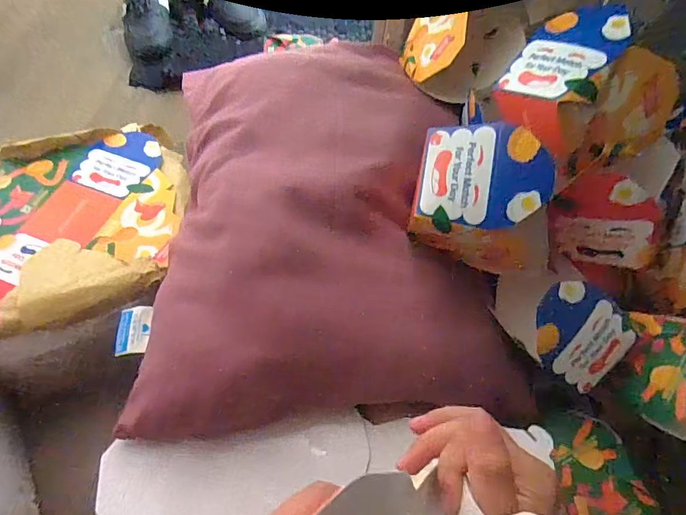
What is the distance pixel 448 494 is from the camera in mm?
239

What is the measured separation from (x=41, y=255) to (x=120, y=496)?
287 millimetres

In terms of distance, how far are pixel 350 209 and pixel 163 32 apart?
0.72m

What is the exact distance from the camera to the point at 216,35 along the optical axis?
0.98m

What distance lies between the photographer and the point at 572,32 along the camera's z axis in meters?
0.45

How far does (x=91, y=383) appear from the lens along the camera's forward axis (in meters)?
0.51

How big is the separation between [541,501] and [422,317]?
0.839 feet

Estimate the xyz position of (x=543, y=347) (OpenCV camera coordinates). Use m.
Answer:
(0.193, 0.087, 0.454)

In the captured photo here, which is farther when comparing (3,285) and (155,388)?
(3,285)

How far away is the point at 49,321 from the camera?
18.69 inches

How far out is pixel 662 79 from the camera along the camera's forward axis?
424 mm

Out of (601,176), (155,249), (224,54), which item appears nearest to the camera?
(601,176)

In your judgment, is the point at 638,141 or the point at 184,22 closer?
the point at 638,141

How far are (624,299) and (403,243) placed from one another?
0.31m

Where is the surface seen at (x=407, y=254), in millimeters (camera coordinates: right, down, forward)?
(67, -3, 480)

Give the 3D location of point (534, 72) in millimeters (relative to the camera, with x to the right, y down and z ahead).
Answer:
(184, -178, 452)

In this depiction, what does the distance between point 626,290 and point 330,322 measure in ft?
1.26

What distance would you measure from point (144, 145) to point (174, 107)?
0.26 metres

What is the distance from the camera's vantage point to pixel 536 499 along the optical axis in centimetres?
22.6

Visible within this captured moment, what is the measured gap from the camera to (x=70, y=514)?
0.50 m

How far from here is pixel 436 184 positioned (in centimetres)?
43.1

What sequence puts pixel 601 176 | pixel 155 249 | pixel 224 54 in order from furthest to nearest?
pixel 224 54
pixel 155 249
pixel 601 176

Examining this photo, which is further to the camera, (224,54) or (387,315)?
(224,54)
